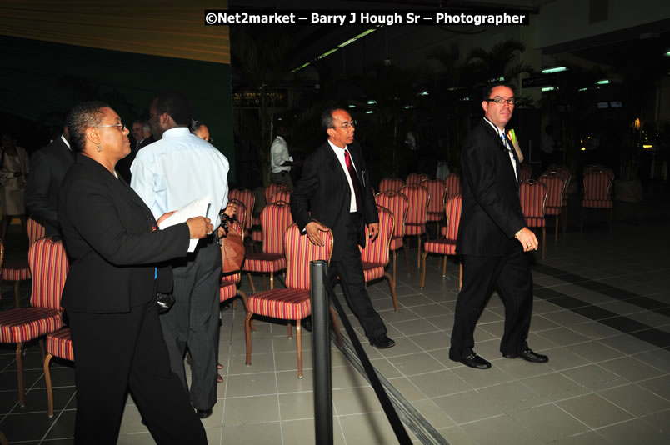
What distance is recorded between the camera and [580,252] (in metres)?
6.78

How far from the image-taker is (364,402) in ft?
9.95

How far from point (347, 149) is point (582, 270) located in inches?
147

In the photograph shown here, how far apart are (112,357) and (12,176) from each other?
8278 mm

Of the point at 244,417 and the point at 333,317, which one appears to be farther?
the point at 333,317

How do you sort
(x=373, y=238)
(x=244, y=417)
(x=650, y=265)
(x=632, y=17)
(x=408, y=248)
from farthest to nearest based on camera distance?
(x=632, y=17)
(x=408, y=248)
(x=650, y=265)
(x=373, y=238)
(x=244, y=417)

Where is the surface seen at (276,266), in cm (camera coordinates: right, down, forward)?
(-55, 41, 474)

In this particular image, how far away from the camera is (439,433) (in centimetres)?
266

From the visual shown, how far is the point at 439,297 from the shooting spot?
16.6ft

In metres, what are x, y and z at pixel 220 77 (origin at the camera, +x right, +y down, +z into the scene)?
(-1.92, -2.43, 8.48)

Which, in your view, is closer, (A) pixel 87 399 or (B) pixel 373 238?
(A) pixel 87 399

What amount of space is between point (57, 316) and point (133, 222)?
172cm

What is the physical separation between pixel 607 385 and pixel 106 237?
3046 millimetres

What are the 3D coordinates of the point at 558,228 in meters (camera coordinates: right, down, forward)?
(3.78, 0.11, 8.58)

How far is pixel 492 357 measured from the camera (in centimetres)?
363

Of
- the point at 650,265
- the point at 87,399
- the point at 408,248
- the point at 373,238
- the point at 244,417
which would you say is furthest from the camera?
the point at 408,248

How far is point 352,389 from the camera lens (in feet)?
10.5

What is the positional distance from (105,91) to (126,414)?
6.55 meters

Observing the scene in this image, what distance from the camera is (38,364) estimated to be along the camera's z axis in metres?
3.74

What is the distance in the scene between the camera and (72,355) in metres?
2.81

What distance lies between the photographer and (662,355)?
361 cm

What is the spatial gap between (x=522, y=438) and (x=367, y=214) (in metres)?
1.79

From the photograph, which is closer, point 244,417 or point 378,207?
point 244,417
